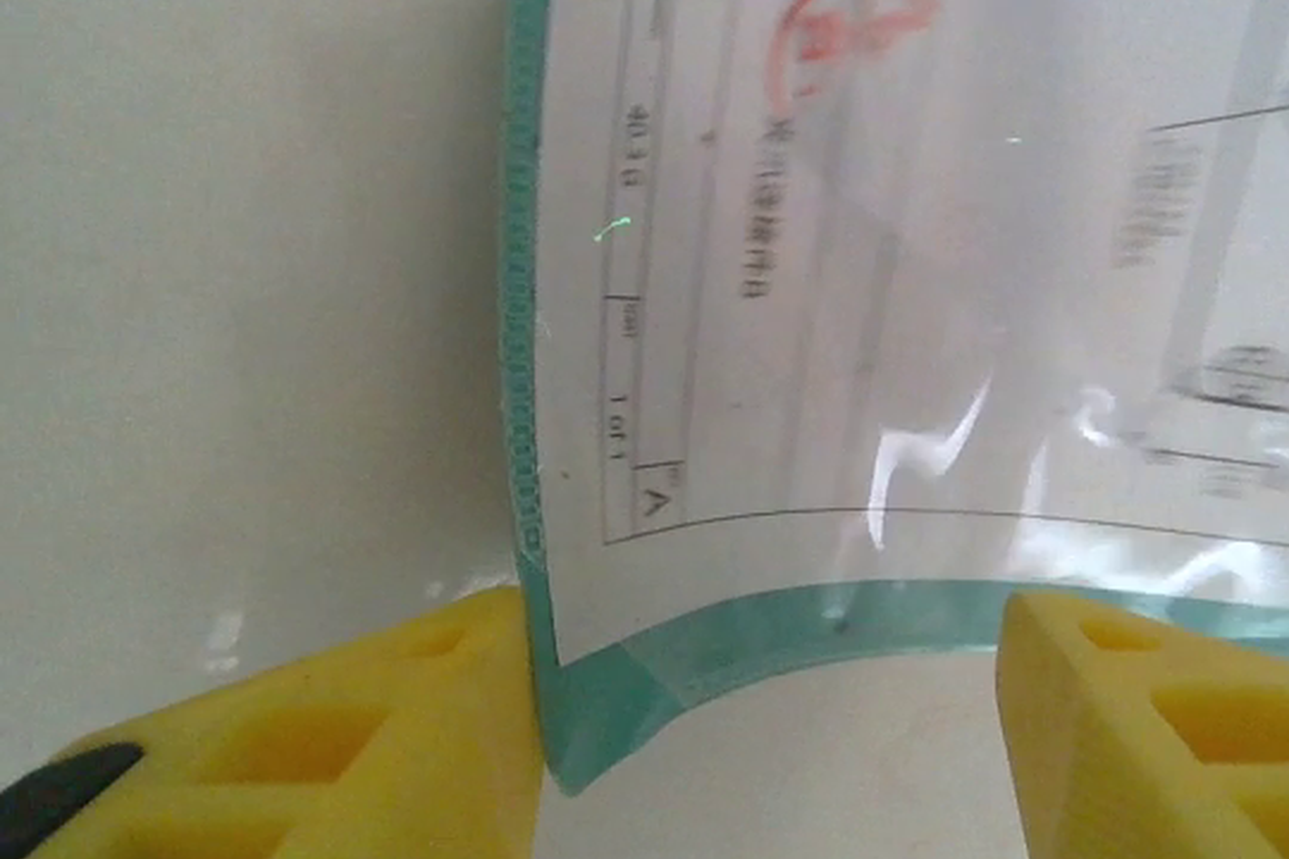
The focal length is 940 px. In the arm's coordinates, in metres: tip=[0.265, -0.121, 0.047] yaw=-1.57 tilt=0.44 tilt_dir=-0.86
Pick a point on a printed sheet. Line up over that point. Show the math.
Printed sheet: at (1003, 199)
Spot straight below the gripper: (703, 527)
Gap right in the picture ~ 0.042 m
Gap up in the picture ~ 0.041 m
Picture right, in the arm's axes = (cos(yaw), sin(yaw)) = (cos(-1.57), sin(-1.57)) = (0.001, -1.000)
Picture up, in the arm's axes = (-sin(yaw), cos(yaw)) = (1.000, 0.001)
Move = gap right * picture right + gap up * picture up = 0.042 * (0.001, -1.000) + 0.041 * (1.000, 0.001) = (0.041, -0.042) m
Target = tip + move = (0.265, -0.121) + (0.041, -0.042) = (0.306, -0.163) m
Length of the move = sqrt(0.041**2 + (-0.042)**2) = 0.059 m
Lined up to begin with (within 0.02 m)? 0.059 >= 0.02, so no
